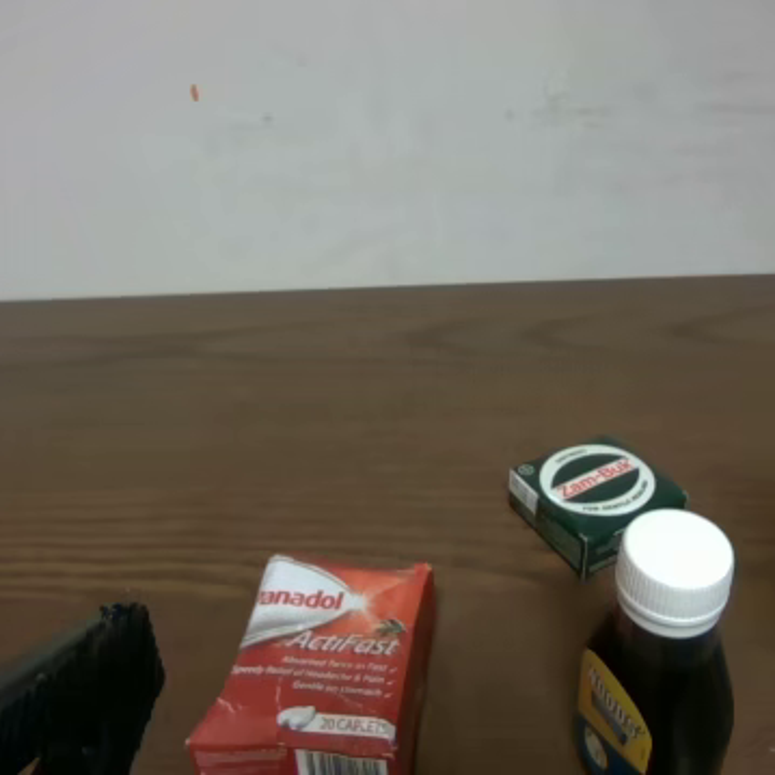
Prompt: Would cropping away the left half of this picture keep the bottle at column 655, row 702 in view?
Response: yes

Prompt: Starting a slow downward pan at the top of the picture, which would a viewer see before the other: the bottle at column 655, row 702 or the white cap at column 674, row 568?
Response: the white cap

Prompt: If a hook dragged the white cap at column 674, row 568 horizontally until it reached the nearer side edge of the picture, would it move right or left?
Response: right

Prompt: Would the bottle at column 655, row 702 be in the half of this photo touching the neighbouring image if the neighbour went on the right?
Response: yes

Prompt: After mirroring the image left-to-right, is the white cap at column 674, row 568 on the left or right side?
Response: left

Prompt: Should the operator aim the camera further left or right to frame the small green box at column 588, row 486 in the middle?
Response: right

